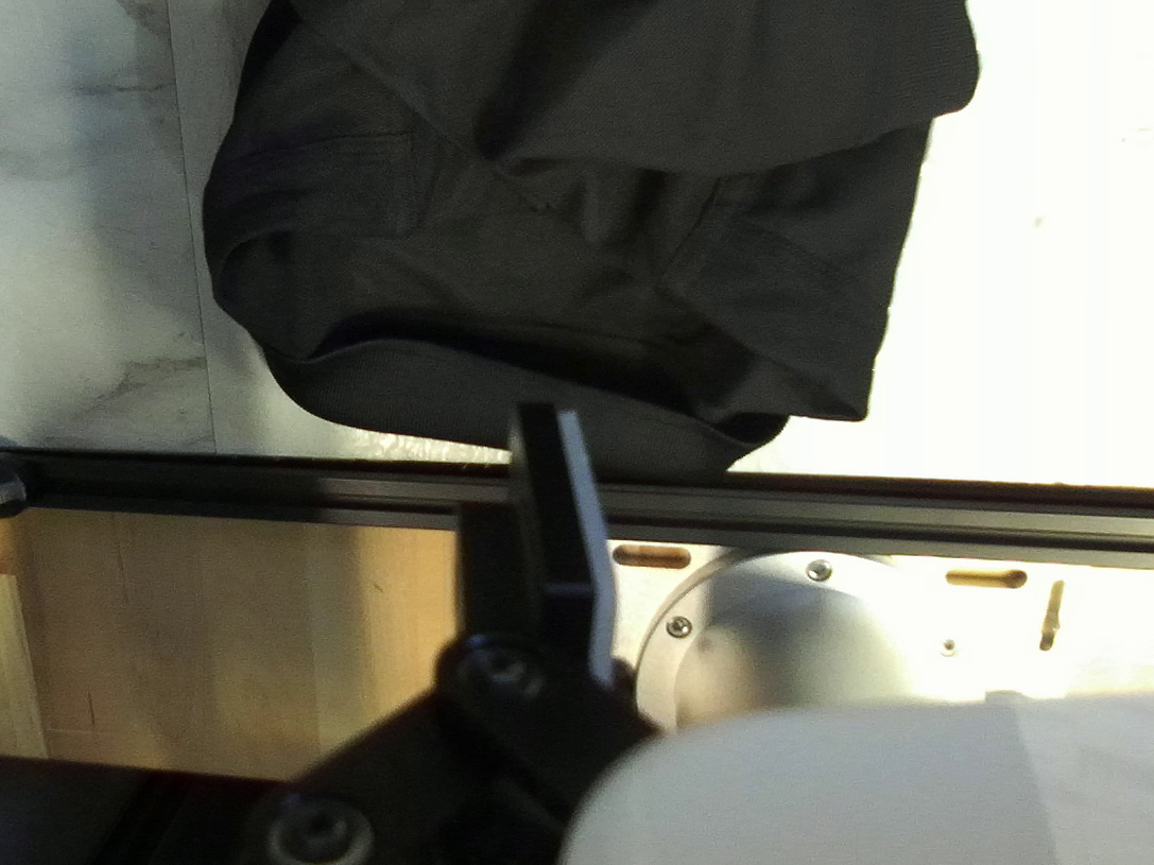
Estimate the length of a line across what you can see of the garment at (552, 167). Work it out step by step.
True span ≈ 21.4 cm
Opposite edges: (213, 167), (917, 167)
Apparent span = 917 - 213 = 704 px
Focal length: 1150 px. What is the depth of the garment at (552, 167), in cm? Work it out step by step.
Distance from the camera = focal length × true span / apparent span = 1150 × 21.4 / 704 = 35.0 cm
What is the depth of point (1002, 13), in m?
0.35
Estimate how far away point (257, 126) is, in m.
0.35
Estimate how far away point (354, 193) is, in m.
0.36
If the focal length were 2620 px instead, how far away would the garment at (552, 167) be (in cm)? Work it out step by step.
Distance from the camera = focal length × true span / apparent span = 2620 × 21.4 / 704 = 79.6 cm
